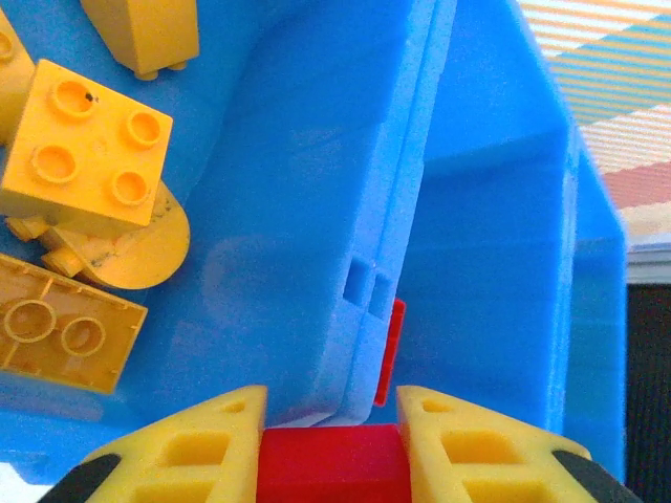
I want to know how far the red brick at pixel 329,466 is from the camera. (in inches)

2.7 in

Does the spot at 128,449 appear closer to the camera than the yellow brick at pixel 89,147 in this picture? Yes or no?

Yes

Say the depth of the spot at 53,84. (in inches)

4.1 in

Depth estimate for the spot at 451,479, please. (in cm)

5.6 cm

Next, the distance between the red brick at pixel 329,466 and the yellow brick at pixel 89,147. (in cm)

10.1 cm

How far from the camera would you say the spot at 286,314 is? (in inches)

4.3 in

